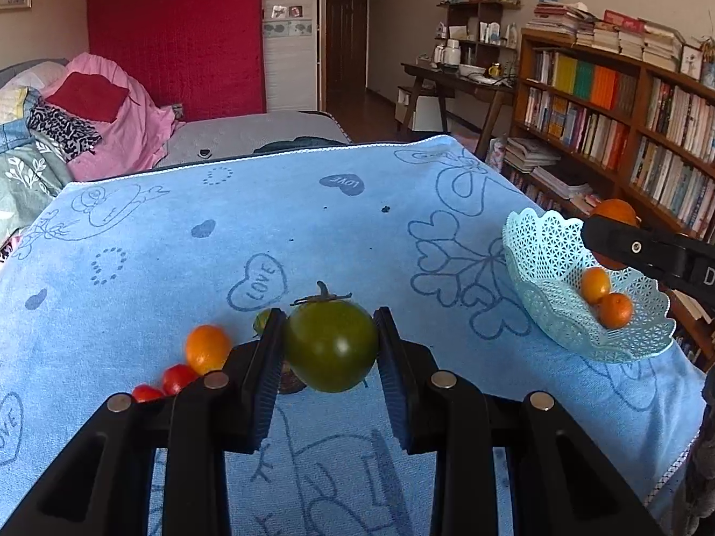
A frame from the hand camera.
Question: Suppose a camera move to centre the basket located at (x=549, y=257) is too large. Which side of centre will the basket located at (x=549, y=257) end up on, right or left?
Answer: left

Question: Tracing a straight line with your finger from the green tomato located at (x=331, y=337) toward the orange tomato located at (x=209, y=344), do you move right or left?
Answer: left

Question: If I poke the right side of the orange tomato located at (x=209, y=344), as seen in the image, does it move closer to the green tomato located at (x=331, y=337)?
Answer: no

